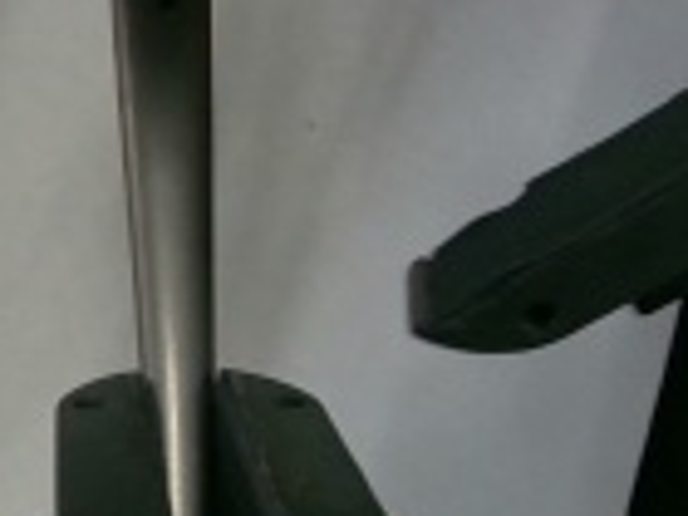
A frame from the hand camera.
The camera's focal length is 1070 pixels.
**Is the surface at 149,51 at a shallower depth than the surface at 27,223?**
yes

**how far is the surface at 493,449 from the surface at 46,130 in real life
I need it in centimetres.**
approximately 9.7 cm

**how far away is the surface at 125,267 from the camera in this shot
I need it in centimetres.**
approximately 18.5 cm

